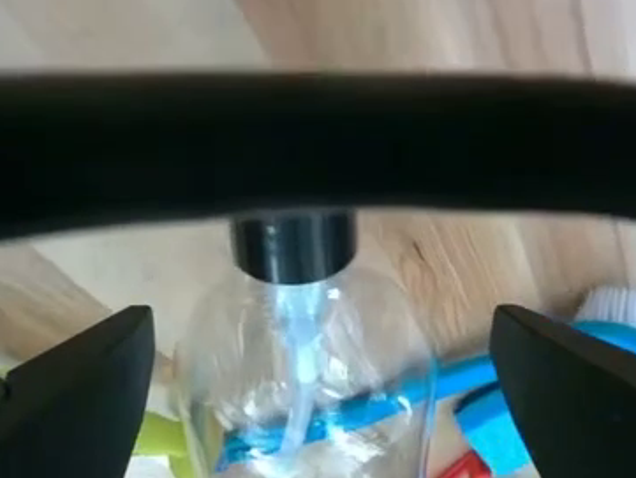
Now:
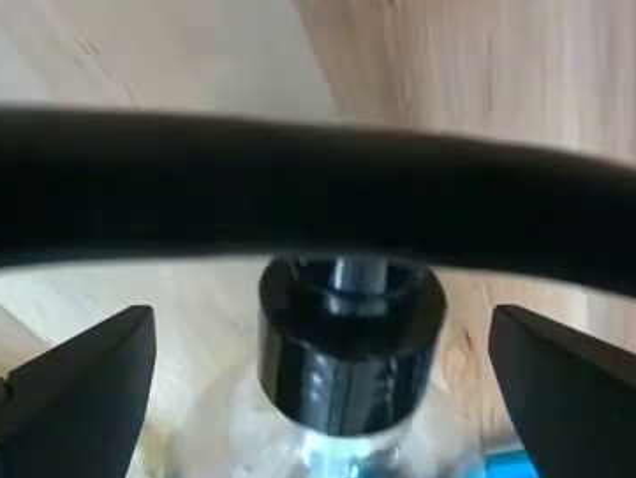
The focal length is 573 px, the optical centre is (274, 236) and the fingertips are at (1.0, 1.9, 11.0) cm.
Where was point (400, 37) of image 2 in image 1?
[305, 1]
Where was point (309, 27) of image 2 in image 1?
[238, 0]
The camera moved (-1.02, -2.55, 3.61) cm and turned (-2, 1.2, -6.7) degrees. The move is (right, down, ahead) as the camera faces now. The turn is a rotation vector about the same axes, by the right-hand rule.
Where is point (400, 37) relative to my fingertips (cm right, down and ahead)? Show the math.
In image 1: (305, 1)
Lens distortion: small
Corrected for the turn = (305, 1) rotated by (2, -1.2, 6.7) degrees = (322, -18)
Disparity in x = 322 - 400 = -78 px
Pixels from centre = 322 - 274 = 48 px
Depth = (focal length * move right - pixels from centre * move ahead) / disparity = (573 * (-1.02) - 48 * 3.61) / (-78) = (-584.46 - 173.28) / (-78) = -757.74 / (-78) = 9.7 cm
Right of the camera = (x - centre x) * depth / focal length = (400 - 274) * 9.7 / 573 = 2.1 cm
Down from the camera = (y - centre y) * depth / focal length = (37 - 236) * 9.7 / 573 = -3.4 cm
From the fingertips = (right, down, depth) - fingertips = (2.1, -3.4, 9.7) - (1.0, 1.9, 11.0) = (1.1, -5.3, -1.3) cm
Between the fingers? no
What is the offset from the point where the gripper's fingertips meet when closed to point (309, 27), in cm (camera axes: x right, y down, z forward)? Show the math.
In image 1: (238, 0)
Lens distortion: small
Corrected for the turn = (238, 0) rotated by (2, -1.2, 6.7) degrees = (255, -27)
Disparity in x = 255 - 309 = -54 px
Pixels from centre = 255 - 274 = -19 px
Depth = (focal length * move right - pixels from centre * move ahead) / disparity = (573 * (-1.02) - (-19) * 3.61) / (-54) = (-584.46 - (-68.59)) / (-54) = -515.87 / (-54) = 9.6 cm
Right of the camera = (x - centre x) * depth / focal length = (309 - 274) * 9.6 / 573 = 0.6 cm
Down from the camera = (y - centre y) * depth / focal length = (27 - 236) * 9.6 / 573 = -3.5 cm
From the fingertips = (right, down, depth) - fingertips = (0.6, -3.5, 9.6) - (1.0, 1.9, 11.0) = (-0.4, -5.4, -1.4) cm
Between the fingers? no
